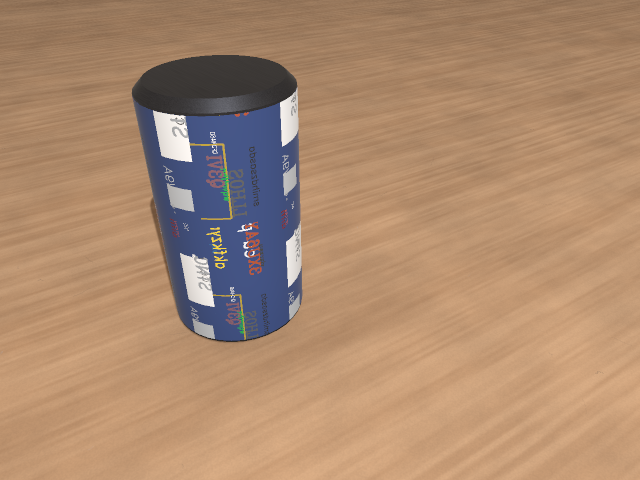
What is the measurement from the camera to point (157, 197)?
0.706 feet

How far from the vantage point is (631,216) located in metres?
0.348

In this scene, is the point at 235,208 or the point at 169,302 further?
the point at 169,302

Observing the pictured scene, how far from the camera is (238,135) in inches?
7.42

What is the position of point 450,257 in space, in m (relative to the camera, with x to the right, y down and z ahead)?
(0.079, 0.011, 0.309)

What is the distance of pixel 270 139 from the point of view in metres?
0.197

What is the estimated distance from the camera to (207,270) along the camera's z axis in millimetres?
222

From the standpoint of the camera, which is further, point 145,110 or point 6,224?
point 6,224

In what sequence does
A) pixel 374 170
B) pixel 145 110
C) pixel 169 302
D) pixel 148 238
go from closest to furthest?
1. pixel 145 110
2. pixel 169 302
3. pixel 148 238
4. pixel 374 170

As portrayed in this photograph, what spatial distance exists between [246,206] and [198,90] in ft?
0.156

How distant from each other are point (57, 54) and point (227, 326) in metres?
0.609

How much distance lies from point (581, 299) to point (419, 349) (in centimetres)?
10.1

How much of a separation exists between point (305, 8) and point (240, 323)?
844 millimetres

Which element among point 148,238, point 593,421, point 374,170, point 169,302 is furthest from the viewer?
point 374,170

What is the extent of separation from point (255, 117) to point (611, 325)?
0.681 ft

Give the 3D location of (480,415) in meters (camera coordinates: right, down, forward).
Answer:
(0.068, 0.074, 0.217)

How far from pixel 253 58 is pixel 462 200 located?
0.653 feet

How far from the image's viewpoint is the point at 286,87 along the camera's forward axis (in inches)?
7.83

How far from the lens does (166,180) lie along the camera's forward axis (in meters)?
0.203

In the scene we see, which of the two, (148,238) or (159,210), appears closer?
(159,210)

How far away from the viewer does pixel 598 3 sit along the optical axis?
98.9cm

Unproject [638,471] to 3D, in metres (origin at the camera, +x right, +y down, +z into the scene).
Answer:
(0.122, 0.089, 0.196)

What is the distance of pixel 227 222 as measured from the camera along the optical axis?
20.8 cm
